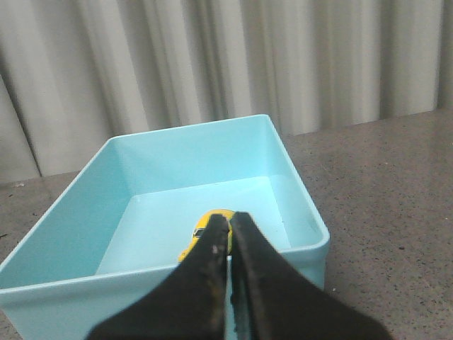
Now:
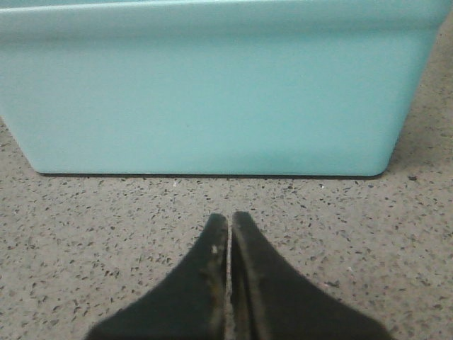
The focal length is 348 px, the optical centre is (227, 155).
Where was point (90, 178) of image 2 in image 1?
out of view
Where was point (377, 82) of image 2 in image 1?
hidden
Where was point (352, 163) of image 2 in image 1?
out of view
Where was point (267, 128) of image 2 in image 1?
hidden
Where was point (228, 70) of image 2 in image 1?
hidden
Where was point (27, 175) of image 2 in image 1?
out of view
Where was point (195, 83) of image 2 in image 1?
hidden
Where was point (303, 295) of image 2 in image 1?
on the gripper
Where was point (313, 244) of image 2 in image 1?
out of view
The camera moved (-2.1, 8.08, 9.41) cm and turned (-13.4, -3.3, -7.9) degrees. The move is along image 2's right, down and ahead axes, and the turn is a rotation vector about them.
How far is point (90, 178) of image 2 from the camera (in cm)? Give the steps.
In image 1: out of view, so can't triangulate
Depth ≈ 22.7 cm
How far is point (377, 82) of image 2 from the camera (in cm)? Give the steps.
In image 1: hidden, so can't triangulate
Depth ≈ 17.0 cm
